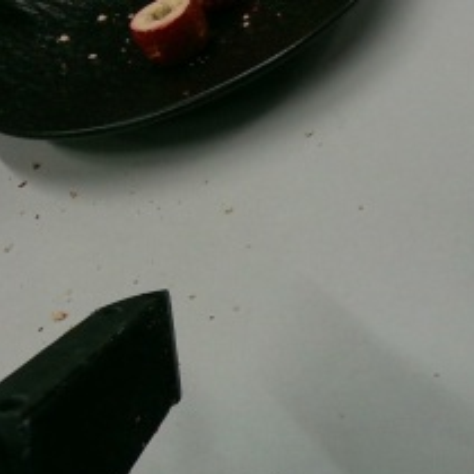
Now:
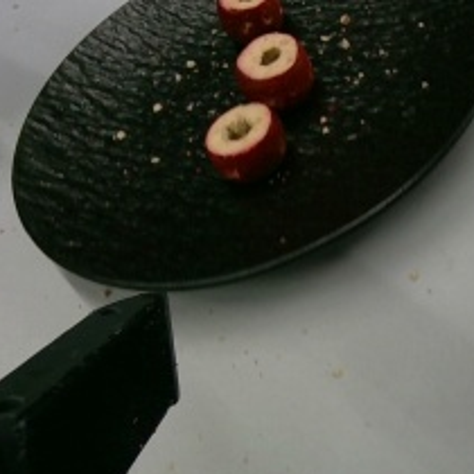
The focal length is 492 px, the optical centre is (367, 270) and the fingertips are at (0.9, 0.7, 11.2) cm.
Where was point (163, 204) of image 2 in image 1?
[93, 86]
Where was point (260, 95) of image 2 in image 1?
out of view
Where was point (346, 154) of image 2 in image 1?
[259, 39]
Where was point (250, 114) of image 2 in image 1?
[172, 1]
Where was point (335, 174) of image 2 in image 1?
[246, 51]
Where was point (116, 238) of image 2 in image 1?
[43, 108]
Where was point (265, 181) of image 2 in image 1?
[185, 64]
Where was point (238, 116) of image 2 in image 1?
[162, 4]
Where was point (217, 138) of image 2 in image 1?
[141, 20]
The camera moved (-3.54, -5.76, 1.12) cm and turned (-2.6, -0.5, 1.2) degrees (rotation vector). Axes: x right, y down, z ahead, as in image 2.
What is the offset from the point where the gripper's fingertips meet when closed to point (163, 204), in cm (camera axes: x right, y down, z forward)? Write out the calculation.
Same point in image 1: (93, 86)
Lens distortion: small
Without the rotation = (93, 86) rotated by (2.6, 0.5, -1.2) degrees = (90, 67)
Disparity in y = 67 - 204 = -137 px
Pixels from centre = 67 - 270 = -203 px
Depth = (focal length × move down - pixels from centre × move ahead) / disparity = (492 × (-5.76) - (-203) × 1.12) / (-137) = (-2833.92 - (-227.36)) / (-137) = -2606.56 / (-137) = 19.0 cm
Right of the camera = (x - centre x) × depth / focal length = (163 - 367) × 19.0 / 492 = -7.9 cm
Down from the camera = (y - centre y) × depth / focal length = (204 - 270) × 19.0 / 492 = -2.5 cm
From the fingertips = (right, down, depth) - fingertips = (-7.9, -2.5, 19.0) - (0.9, 0.7, 11.2) = (-8.8, -3.2, 7.8) cm
Between the fingers? no
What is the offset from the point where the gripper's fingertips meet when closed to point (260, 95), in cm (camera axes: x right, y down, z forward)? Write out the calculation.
Same point in image 1: out of view, so can't triangulate
Depth by eye ≈ 19.2 cm
Right of the camera = (x - centre x) × depth / focal length = (260 - 367) × 19.2 / 492 = -4.2 cm
Down from the camera = (y - centre y) × depth / focal length = (95 - 270) × 19.2 / 492 = -6.8 cm
From the fingertips = (right, down, depth) - fingertips = (-4.2, -6.8, 19.2) - (0.9, 0.7, 11.2) = (-5.1, -7.5, 8.0) cm
Between the fingers? no
